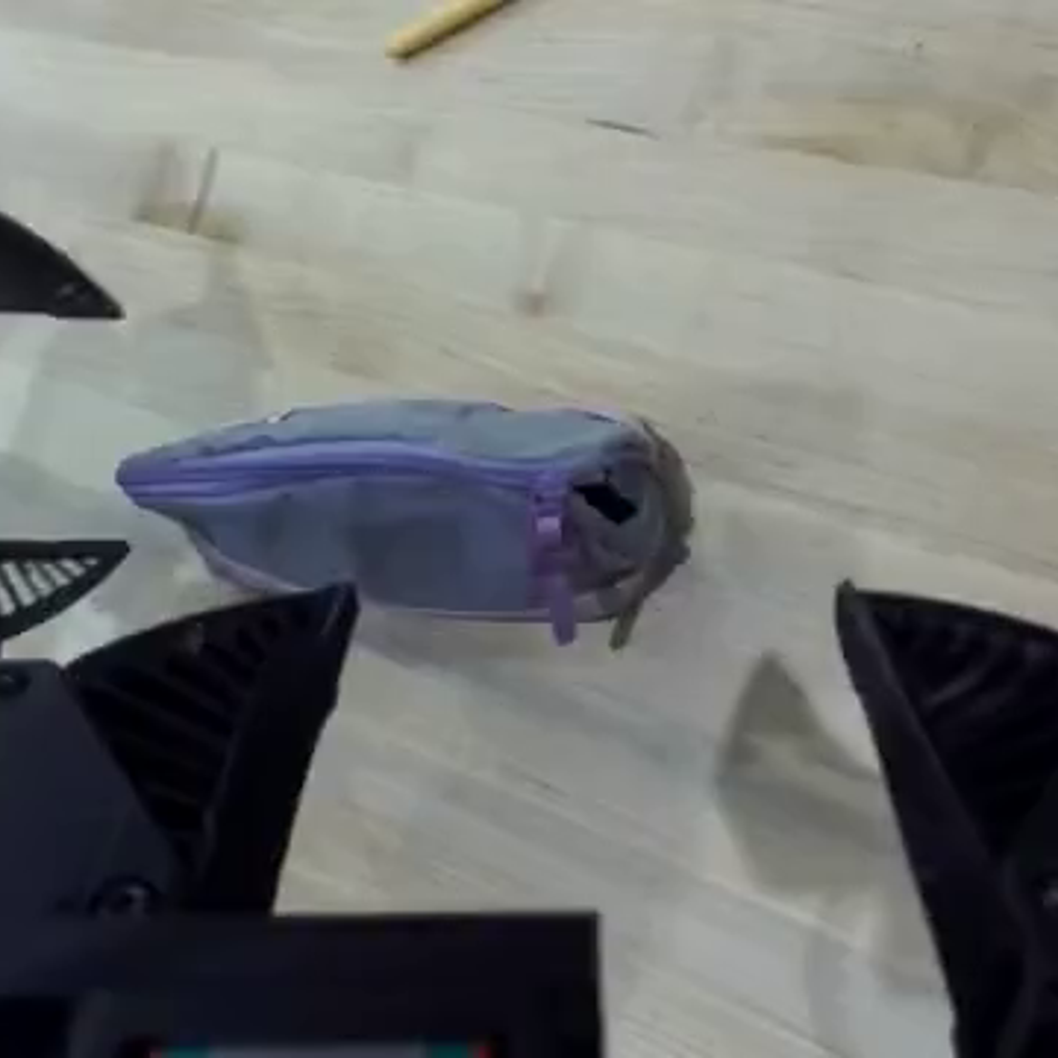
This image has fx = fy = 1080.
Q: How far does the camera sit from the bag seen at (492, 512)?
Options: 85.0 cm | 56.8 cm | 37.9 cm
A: 37.9 cm
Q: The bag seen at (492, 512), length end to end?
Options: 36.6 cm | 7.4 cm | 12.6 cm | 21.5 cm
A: 21.5 cm
